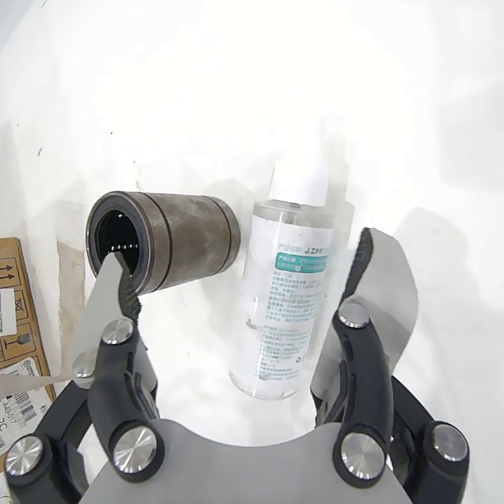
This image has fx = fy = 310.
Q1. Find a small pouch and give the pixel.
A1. This image doesn't seem to have a small pouch in it.

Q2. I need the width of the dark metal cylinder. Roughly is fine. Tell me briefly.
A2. 47 mm, roughly.

